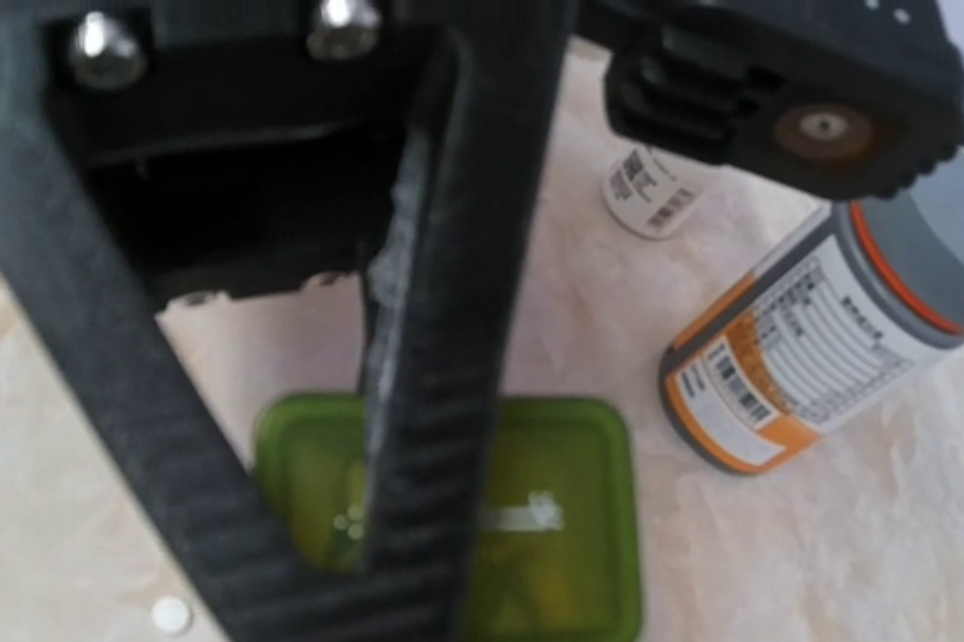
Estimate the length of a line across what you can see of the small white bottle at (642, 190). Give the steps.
Actual size ≈ 3.3 cm
Opposite edges: (606, 174), (691, 212)
Size in pixels = sqrt((691 - 606)^2 + (212 - 174)^2) = 93 px
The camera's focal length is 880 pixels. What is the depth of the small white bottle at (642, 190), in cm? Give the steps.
Distance = focal length * actual size / size in pixels = 880 * 3.3 / 93 = 31.2 cm
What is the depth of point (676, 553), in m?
0.251
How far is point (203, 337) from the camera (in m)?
0.222
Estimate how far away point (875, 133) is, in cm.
12.1
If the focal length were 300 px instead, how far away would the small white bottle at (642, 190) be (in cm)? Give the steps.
Distance = focal length * actual size / size in pixels = 300 * 3.3 / 93 = 10.6 cm
